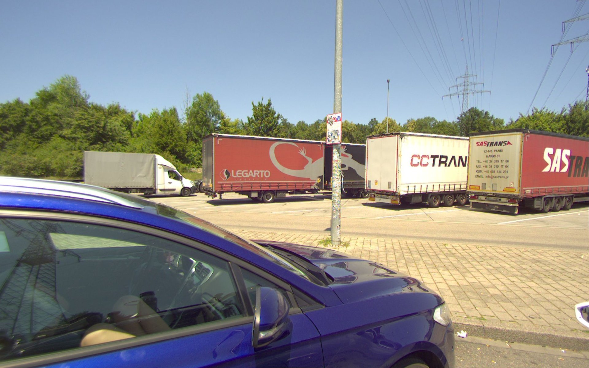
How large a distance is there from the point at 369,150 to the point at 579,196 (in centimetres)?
1329

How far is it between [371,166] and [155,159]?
15.5m

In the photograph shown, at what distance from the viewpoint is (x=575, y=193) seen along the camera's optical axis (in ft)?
63.9

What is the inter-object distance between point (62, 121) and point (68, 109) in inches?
128

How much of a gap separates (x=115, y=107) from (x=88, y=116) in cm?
306

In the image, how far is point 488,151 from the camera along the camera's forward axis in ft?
50.3

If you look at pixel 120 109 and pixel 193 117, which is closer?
pixel 193 117

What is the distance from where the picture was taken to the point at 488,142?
15.4m

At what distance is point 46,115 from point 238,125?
26.9 metres

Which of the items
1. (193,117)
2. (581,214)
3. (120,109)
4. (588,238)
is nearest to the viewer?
(588,238)

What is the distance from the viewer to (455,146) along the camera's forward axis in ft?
59.7

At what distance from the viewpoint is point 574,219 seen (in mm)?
12976

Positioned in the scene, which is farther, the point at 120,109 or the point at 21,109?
the point at 120,109

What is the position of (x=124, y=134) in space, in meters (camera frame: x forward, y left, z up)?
(42.40, 24.21, 7.01)

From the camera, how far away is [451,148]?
1793cm

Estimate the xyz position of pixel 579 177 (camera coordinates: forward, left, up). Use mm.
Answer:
(17925, -16780, 487)

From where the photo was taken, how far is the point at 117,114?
4382 cm

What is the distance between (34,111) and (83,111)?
929cm

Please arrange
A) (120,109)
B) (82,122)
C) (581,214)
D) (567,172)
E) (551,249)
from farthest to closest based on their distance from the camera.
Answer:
(120,109)
(82,122)
(567,172)
(581,214)
(551,249)

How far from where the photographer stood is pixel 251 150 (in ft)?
60.4

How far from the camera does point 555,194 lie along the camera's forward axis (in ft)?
54.3

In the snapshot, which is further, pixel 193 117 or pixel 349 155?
pixel 193 117

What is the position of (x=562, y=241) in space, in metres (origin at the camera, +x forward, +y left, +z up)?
(7.88, -6.93, -1.38)
